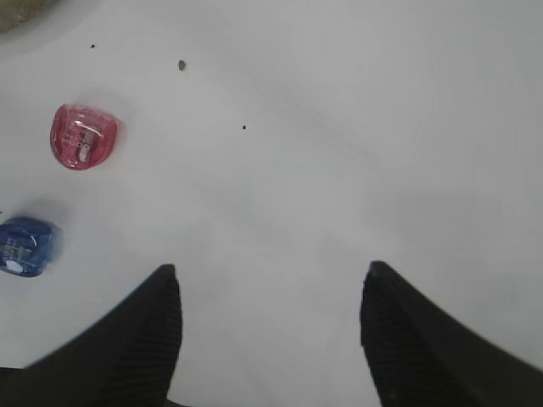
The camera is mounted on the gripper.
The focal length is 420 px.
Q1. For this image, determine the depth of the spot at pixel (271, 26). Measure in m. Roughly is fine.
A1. 0.28 m.

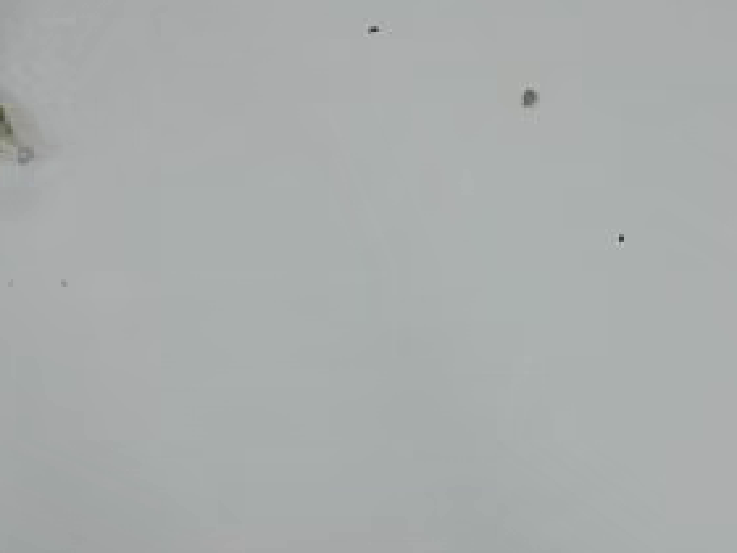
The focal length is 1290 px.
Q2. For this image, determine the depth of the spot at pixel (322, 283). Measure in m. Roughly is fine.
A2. 0.42 m.

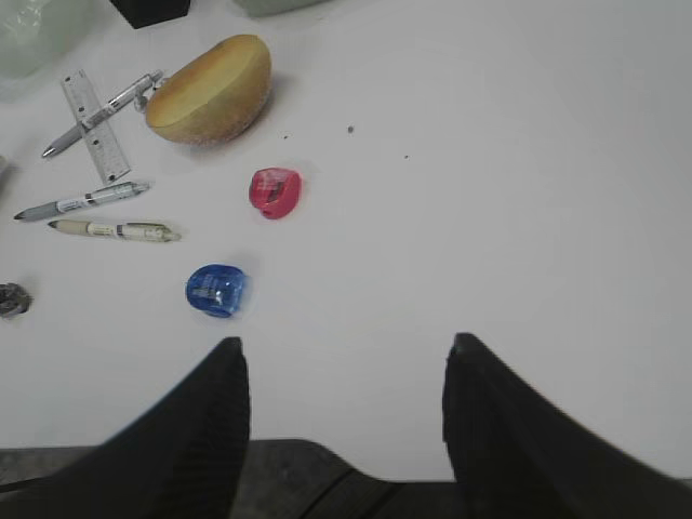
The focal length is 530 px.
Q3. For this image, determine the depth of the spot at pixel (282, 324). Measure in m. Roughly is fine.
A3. 0.37 m.

